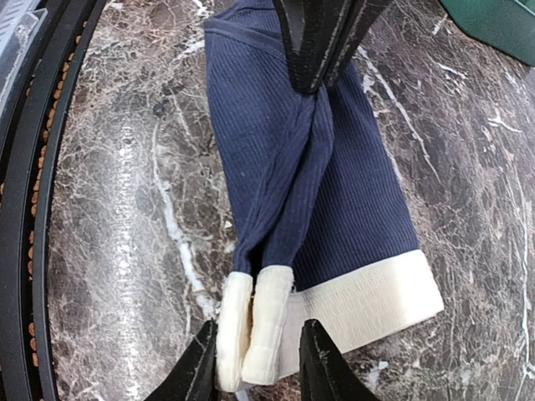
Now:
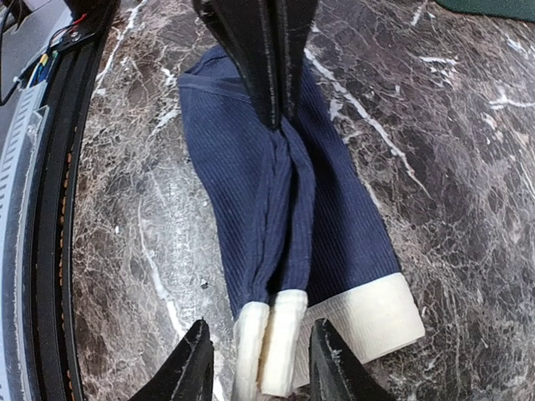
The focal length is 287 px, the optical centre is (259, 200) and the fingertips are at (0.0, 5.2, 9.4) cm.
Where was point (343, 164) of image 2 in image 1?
[374, 134]
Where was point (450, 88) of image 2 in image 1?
[460, 97]
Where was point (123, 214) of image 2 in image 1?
[132, 135]
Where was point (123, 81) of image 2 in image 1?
[145, 0]
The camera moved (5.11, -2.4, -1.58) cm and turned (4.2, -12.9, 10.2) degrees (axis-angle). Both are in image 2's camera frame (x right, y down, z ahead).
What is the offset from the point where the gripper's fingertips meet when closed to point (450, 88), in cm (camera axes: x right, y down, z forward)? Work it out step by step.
In image 1: (460, 97)
Lens distortion: too large to triangulate
Depth ~ 18.4 cm
Right of the camera ~ 15.5 cm
Down from the camera ~ -9.0 cm
From the fingertips = (right, down, depth) - fingertips = (15.5, -9.0, 18.4) - (0.0, 5.2, 9.4) = (15.5, -14.2, 9.0) cm
Between the fingers? no
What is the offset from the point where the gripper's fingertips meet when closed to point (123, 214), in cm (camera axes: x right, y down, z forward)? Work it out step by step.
In image 1: (132, 135)
Lens distortion: significant, but it mostly cancels in the depth
With the camera's turn undone = (132, 135) rotated by (-4.2, 12.9, -10.2) degrees = (197, 177)
Parallax in x = 197 - 123 = 74 px
Pixels from centre = 197 - 259 = -62 px
Depth = (focal length * move right - pixels from centre * move ahead) / parallax = (287 * 5.11 - (-62) * (-1.58)) / 74 = (1466.57 - 97.96) / 74 = 1368.61 / 74 = 18.5 cm
Right of the camera ~ -9.5 cm
Down from the camera ~ 1.0 cm
From the fingertips = (right, down, depth) - fingertips = (-9.5, 1.0, 18.5) - (0.0, 5.2, 9.4) = (-9.5, -4.2, 9.1) cm
Between the fingers? no
